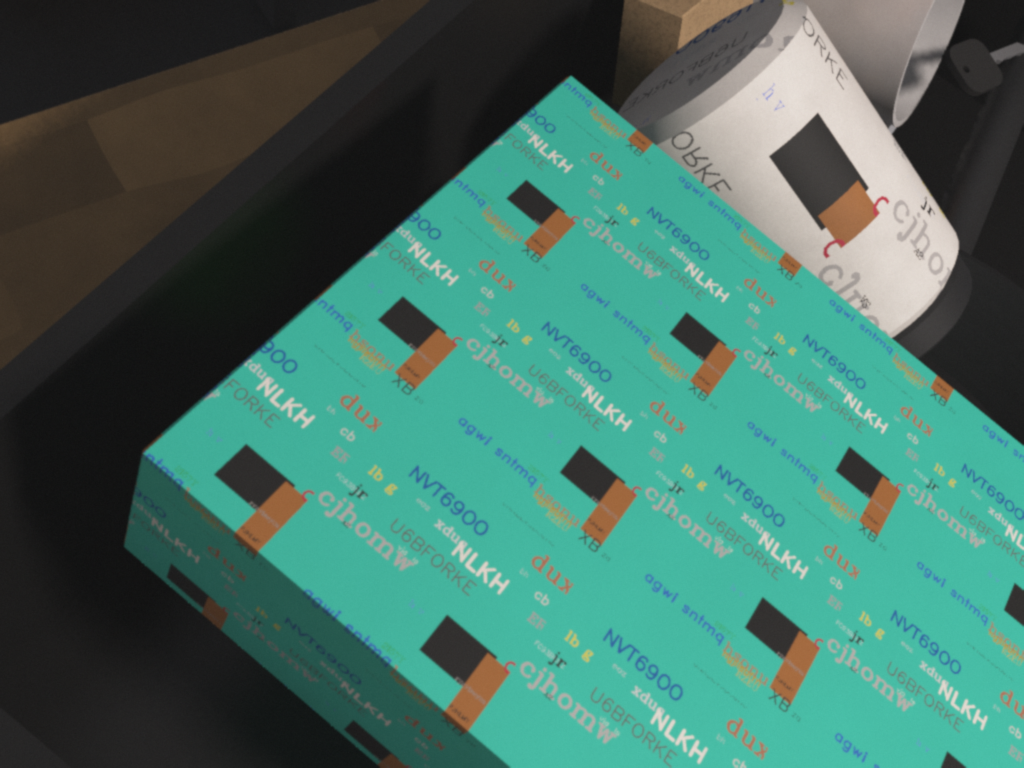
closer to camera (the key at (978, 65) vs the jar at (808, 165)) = the jar
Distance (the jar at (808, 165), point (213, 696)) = 302 millimeters
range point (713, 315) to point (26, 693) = 298 millimeters
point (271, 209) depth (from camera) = 376 millimeters
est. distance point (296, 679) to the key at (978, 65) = 448 millimeters
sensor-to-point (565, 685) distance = 266 millimeters
